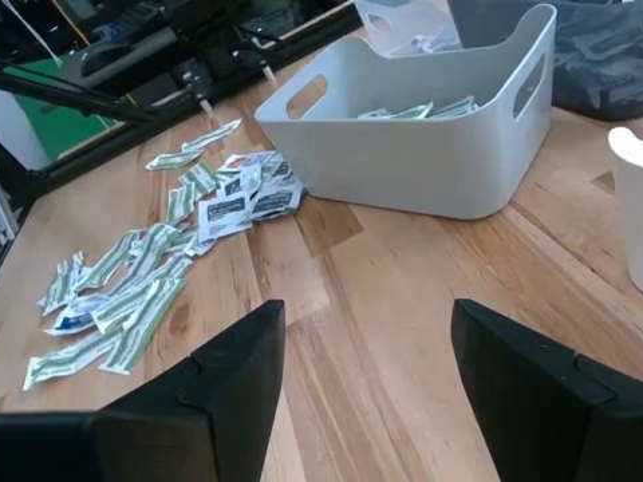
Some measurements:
**Question:** Checking: how far is the spot at (592,89) from the spot at (626,46)? Give it in cm.
**Answer:** 5.0

**Question:** What's the distance from my viewpoint to the spot at (496,131)? Give it in cm.
**Answer:** 23.5

**Question:** Please give distance of the spot at (596,234) from the spot at (445,263). Give it in cm.
**Answer:** 8.5

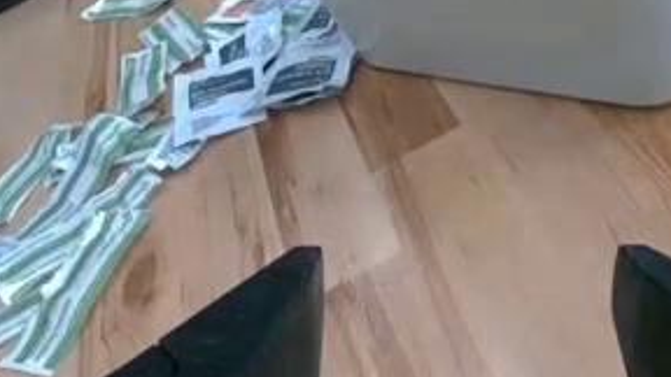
**Question:** Checking: how far is the spot at (667,319) from the spot at (194,196)? Give it in cm.
**Answer:** 30.0

**Question:** What's the distance from my viewpoint to the spot at (161,189)? Give it in cm.
**Answer:** 38.0

**Question:** Please give distance of the spot at (585,254) from the spot at (576,70). Give it in cm.
**Answer:** 7.5

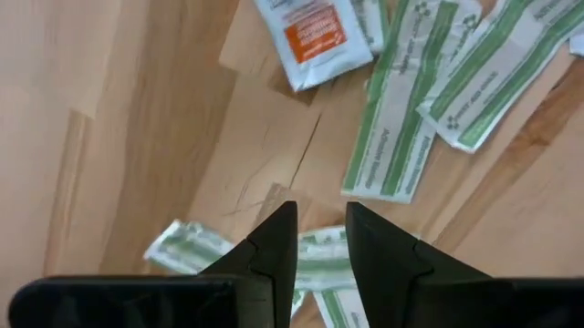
**Question:** Checking: how far is the spot at (106,21) from the spot at (291,80)? Give it in cm.
**Answer:** 8.1

**Question:** What's the distance from my viewpoint to the spot at (245,203)? Give it in cm.
**Answer:** 14.8

**Question:** Please give distance of the spot at (455,102) from the spot at (178,61). Give it in cm.
**Answer:** 12.0

